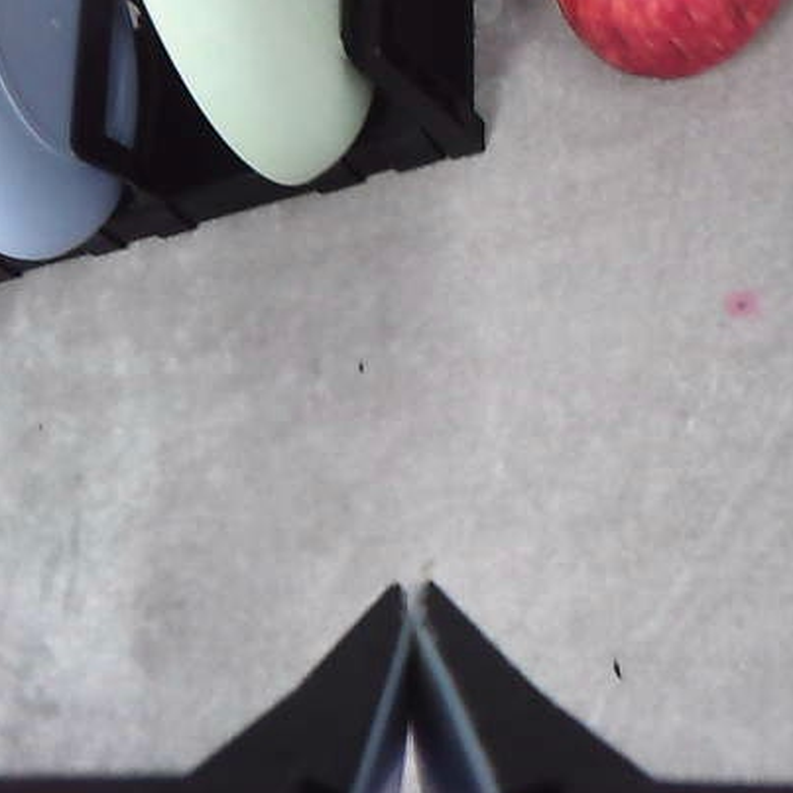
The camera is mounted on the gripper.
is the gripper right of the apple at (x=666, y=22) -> no
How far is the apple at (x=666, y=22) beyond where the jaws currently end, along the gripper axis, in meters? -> 0.197 m
